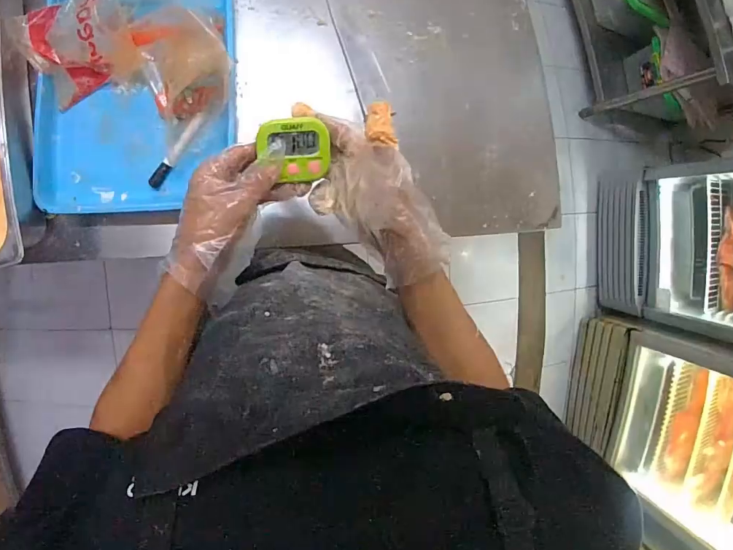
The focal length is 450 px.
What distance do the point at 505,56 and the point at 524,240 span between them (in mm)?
1027

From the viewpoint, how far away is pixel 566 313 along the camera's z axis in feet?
5.54

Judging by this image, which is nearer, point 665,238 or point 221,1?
point 221,1

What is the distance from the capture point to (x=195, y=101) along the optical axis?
0.58 meters

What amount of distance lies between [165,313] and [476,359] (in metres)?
0.31

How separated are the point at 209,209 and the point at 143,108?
328 millimetres

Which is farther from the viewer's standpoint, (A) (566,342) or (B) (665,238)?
(A) (566,342)

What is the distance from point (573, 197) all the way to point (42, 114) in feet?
5.77

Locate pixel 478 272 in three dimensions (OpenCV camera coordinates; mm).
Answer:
(433, -4, 1679)

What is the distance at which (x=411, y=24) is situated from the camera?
64.5 cm

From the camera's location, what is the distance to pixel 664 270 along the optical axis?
140.2 cm

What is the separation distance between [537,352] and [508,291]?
0.881 ft

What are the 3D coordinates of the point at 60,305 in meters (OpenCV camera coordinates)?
(-1.108, 0.133, 1.368)

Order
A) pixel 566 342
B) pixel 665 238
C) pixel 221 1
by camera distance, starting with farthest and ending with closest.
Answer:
1. pixel 566 342
2. pixel 665 238
3. pixel 221 1

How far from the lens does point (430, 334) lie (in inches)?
17.41

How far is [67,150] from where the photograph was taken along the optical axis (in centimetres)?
53.5

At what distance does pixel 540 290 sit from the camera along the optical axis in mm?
1671

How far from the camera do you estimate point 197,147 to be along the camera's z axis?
1.877ft

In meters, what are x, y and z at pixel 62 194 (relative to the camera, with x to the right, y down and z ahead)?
(-0.435, -0.116, 0.533)

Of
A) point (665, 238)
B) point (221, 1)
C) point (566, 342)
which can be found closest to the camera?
point (221, 1)

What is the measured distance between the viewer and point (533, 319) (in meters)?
1.64

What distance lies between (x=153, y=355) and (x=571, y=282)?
1.66 metres
